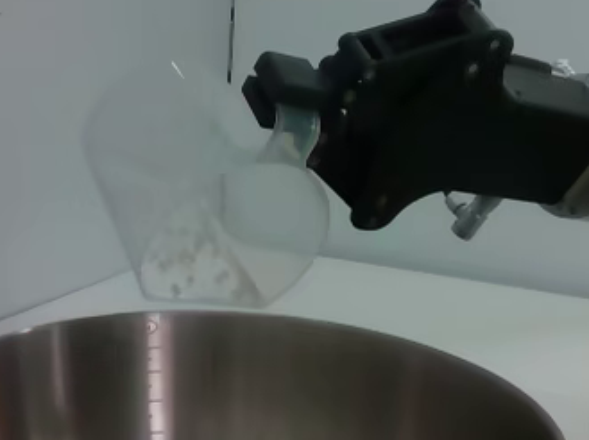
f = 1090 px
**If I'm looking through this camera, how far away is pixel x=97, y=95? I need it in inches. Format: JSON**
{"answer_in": 32.0}

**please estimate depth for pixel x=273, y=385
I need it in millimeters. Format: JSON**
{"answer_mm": 484}

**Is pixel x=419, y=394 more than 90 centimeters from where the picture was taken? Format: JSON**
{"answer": false}

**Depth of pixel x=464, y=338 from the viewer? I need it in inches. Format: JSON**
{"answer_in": 30.4}

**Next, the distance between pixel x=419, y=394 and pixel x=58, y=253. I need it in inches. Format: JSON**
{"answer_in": 15.7}

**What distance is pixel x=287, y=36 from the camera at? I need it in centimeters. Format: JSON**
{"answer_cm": 101.2}

